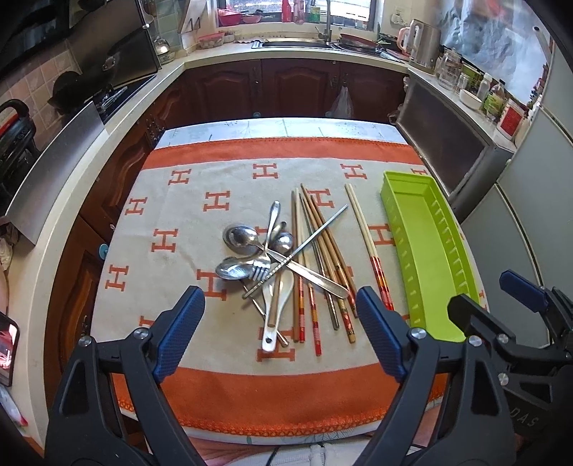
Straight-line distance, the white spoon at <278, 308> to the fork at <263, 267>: 6cm.
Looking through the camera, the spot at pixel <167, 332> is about 7cm away.
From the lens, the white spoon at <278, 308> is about 25cm away.
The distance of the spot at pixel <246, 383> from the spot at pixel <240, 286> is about 13cm.
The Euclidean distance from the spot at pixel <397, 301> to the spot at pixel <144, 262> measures 39cm.
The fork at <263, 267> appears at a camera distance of 28cm.
